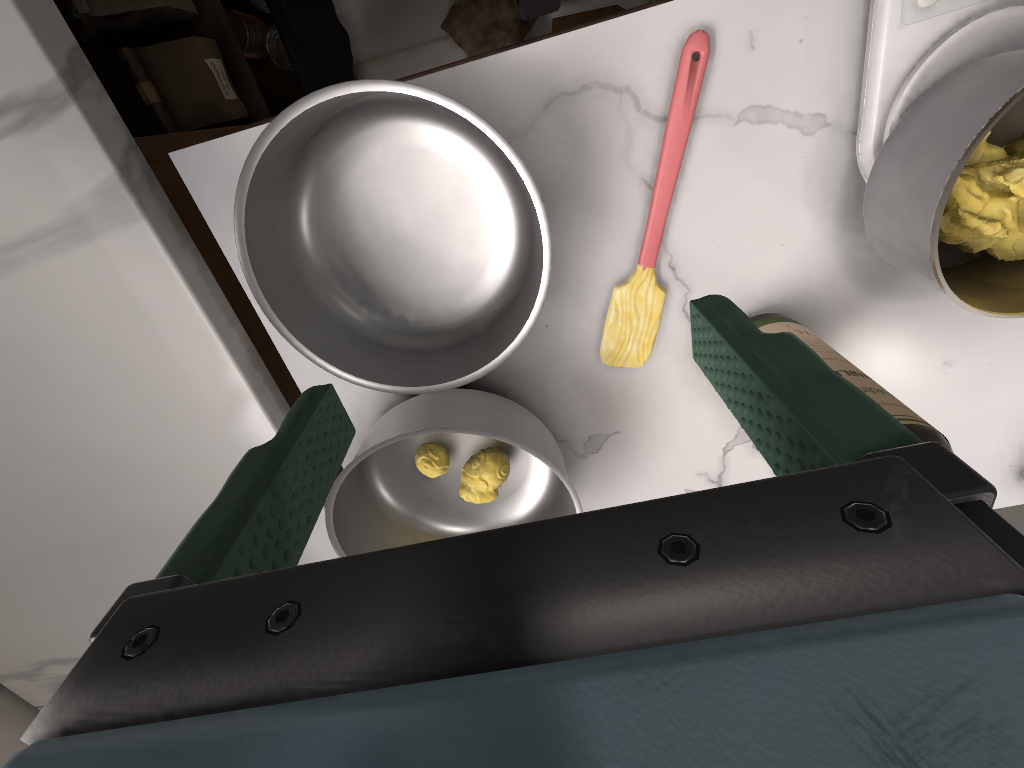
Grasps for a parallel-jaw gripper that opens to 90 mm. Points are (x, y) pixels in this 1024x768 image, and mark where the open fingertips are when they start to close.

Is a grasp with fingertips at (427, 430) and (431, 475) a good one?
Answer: Yes

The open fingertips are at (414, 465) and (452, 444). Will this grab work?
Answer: Yes

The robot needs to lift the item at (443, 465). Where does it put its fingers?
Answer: [[406, 449], [458, 458]]

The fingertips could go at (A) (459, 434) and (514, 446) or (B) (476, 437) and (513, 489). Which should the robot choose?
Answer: B

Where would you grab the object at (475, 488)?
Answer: [[452, 467], [517, 469]]

